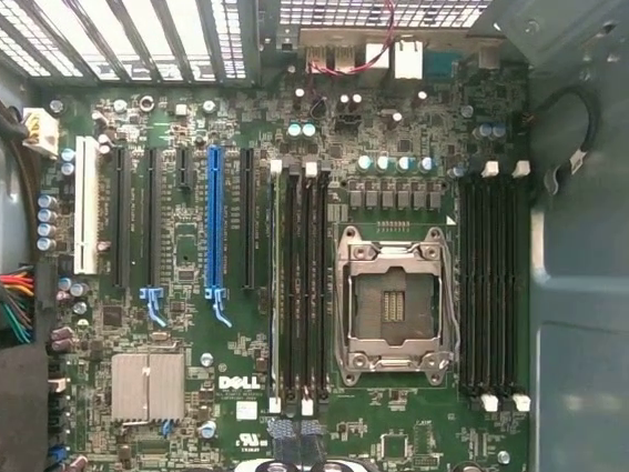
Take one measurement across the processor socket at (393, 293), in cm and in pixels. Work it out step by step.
Actual size ≈ 8.4 cm
Opposite edges: (393, 242), (393, 371)
Apparent size = 371 − 242 = 129 px
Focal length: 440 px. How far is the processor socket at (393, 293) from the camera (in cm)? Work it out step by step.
Depth = focal length × actual size / apparent size = 440 × 8.4 / 129 = 28.7 cm
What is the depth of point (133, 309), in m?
0.287
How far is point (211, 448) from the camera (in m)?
0.286
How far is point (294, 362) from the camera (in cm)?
28.4
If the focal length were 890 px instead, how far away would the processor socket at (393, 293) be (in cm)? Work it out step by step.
Depth = focal length × actual size / apparent size = 890 × 8.4 / 129 = 58.0 cm
